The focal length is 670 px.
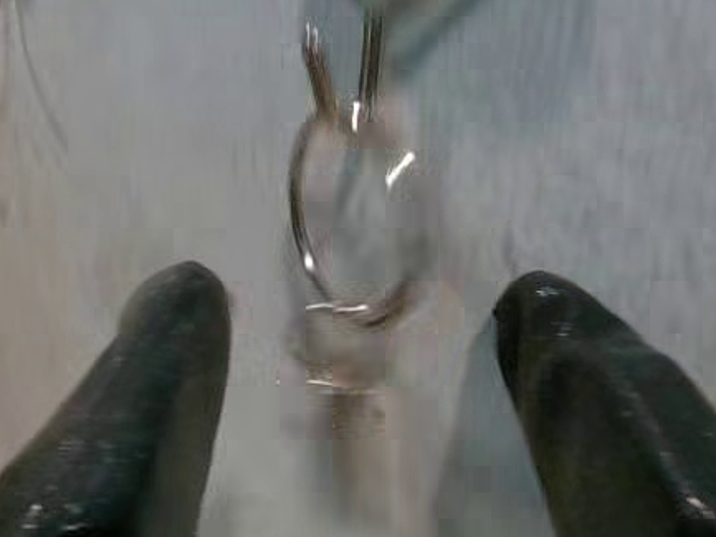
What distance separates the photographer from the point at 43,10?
9.31 inches

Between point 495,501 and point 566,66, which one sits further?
point 495,501

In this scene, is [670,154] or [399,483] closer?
[670,154]

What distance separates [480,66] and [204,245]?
0.102m

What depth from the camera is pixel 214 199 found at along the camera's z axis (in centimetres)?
17.0

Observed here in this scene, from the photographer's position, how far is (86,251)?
26.0 cm

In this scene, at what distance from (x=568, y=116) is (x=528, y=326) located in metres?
0.030

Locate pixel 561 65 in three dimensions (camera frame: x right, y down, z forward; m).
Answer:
(0.027, -0.027, 0.092)

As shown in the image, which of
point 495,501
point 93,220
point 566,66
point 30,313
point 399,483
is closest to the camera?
point 566,66

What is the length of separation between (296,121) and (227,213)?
4.0 cm

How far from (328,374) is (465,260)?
0.167ft

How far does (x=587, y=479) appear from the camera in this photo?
0.079 meters

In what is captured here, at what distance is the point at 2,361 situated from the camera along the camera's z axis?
1.477 feet

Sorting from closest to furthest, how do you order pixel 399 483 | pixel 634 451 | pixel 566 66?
1. pixel 634 451
2. pixel 566 66
3. pixel 399 483

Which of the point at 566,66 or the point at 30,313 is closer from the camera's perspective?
the point at 566,66

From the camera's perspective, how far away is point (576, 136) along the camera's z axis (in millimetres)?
92

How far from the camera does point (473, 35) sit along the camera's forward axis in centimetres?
10.1

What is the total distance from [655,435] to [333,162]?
79 mm

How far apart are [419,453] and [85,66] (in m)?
0.169

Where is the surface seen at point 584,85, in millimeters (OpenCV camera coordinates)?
(30, -24, 90)

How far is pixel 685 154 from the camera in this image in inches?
3.23

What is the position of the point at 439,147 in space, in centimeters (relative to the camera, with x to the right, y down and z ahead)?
(1.3, -2.0, 11.1)

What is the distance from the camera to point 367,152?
0.123m
